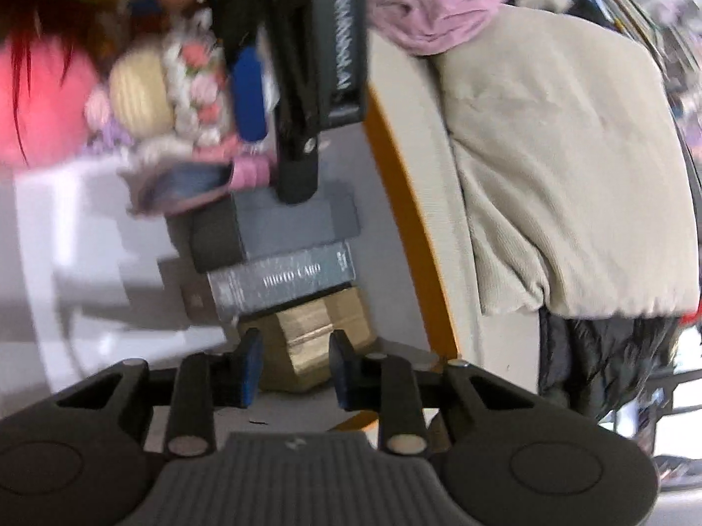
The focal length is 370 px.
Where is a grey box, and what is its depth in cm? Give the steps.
Pixel: (245, 228)
Edges: (263, 189), (278, 254)
Apparent size = √((278 − 263)² + (254 − 189)²) = 67 px
Actual size ≈ 3.4 cm
Distance from the camera = focal length × actual size ÷ apparent size = 370 × 3.4 ÷ 67 = 18.8 cm
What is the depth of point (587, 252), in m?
0.31
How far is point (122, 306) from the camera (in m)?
0.20
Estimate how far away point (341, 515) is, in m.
0.04
